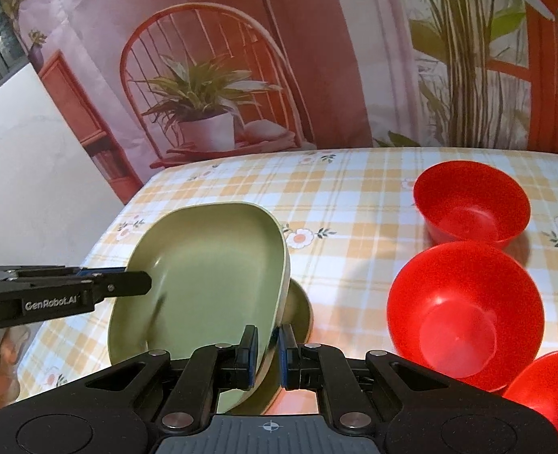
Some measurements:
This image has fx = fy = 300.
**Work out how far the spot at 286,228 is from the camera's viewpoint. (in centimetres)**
roughly 35.3 centimetres

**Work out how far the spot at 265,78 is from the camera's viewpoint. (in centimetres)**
roughly 49.0 centimetres

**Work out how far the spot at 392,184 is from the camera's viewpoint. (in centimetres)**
roughly 35.5 centimetres

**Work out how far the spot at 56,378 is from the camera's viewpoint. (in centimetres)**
roughly 27.9 centimetres

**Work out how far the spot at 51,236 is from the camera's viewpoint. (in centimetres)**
roughly 84.1 centimetres

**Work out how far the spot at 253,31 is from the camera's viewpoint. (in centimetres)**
roughly 42.5 centimetres

